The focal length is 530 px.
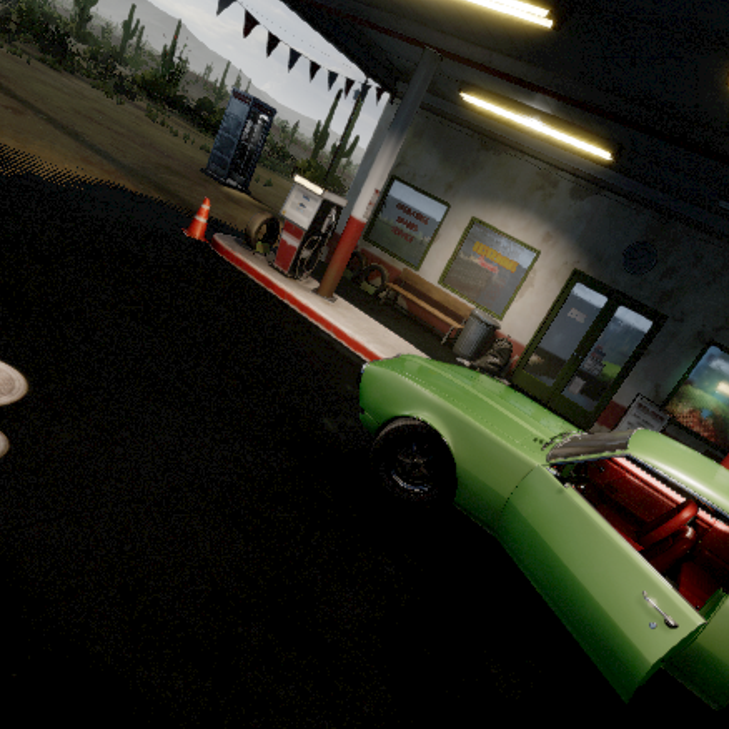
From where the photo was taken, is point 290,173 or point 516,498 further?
point 290,173

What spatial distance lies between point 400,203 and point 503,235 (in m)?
2.68

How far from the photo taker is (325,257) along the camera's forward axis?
1368 centimetres

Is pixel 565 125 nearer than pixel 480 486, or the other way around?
pixel 480 486

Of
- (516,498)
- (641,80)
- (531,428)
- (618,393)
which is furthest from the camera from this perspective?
(618,393)

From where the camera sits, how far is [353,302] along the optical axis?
10913mm

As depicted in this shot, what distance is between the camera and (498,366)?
1072 centimetres

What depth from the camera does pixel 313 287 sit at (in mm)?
9438

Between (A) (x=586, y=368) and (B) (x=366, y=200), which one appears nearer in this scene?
(B) (x=366, y=200)

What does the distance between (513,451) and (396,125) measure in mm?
6111

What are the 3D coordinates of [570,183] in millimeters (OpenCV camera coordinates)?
(4004, -3448, 10455)

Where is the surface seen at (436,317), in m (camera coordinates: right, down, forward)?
(1.65, -1.02, 11.98)

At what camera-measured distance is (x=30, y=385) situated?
364cm

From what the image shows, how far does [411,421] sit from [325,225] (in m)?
5.54

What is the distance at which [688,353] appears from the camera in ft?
30.4

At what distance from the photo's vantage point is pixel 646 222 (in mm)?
9699

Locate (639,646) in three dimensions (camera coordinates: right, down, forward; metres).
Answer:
(1.51, 1.55, 2.73)

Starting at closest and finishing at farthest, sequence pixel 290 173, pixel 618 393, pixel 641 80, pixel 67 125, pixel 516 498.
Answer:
pixel 516 498
pixel 641 80
pixel 618 393
pixel 67 125
pixel 290 173

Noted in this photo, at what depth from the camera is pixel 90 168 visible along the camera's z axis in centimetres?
1066

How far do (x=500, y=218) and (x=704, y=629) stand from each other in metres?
9.38

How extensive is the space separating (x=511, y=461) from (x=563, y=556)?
76 cm

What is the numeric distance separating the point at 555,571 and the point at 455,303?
8687 millimetres

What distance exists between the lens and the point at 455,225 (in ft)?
38.6
